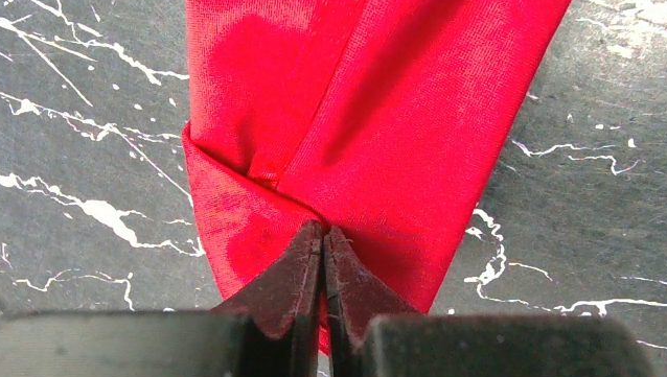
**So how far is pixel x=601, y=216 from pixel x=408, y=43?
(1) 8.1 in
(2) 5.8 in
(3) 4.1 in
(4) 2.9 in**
4

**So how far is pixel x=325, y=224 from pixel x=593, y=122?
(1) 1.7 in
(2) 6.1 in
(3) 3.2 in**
3

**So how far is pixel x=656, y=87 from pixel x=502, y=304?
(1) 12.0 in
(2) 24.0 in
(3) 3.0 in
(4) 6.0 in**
3

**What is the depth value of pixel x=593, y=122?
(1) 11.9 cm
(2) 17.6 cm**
1

